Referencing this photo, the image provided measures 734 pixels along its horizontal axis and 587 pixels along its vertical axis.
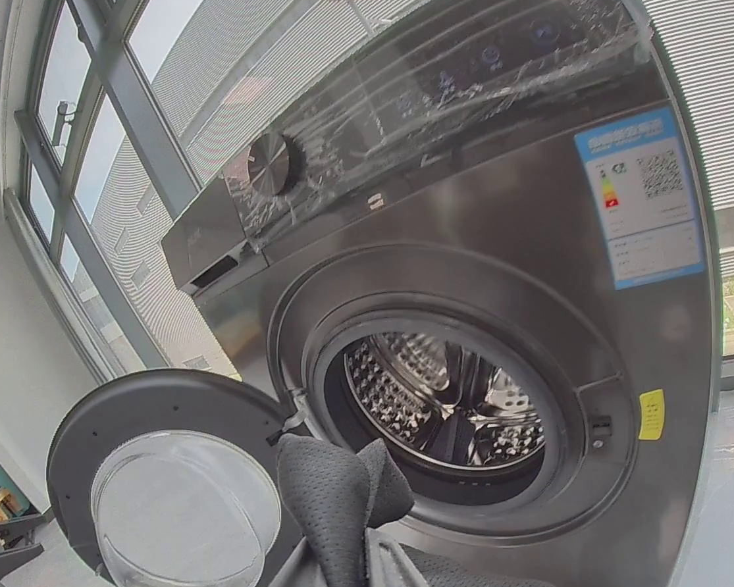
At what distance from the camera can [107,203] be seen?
5.937 feet

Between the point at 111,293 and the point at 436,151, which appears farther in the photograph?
the point at 111,293

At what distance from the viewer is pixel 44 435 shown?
7.458 feet

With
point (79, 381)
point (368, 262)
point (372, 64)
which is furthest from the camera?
point (79, 381)

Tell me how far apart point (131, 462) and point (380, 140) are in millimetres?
492

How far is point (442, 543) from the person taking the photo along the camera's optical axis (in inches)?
17.75

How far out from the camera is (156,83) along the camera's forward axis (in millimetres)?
1229

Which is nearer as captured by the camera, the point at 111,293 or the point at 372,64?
the point at 372,64

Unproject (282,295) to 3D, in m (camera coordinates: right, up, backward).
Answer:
(-0.096, -0.001, -0.382)

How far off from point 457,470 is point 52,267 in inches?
155.54

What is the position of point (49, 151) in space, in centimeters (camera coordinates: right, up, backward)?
(-230.1, 117.4, -188.4)

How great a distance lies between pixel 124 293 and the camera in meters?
2.192

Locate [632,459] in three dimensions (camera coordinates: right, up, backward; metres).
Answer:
(0.255, -0.144, -0.251)

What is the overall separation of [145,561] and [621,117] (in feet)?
2.491

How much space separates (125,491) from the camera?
36.4cm

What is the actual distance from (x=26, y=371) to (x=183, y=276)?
3.602 meters

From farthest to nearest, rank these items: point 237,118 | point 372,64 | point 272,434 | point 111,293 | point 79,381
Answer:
point 79,381, point 111,293, point 237,118, point 272,434, point 372,64

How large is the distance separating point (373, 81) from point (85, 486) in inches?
23.58

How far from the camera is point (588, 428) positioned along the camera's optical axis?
0.898 ft

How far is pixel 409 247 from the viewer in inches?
11.30

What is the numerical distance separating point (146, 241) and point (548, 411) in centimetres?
202.3

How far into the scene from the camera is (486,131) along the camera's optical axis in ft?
0.707

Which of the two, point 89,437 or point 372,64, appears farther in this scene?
point 89,437
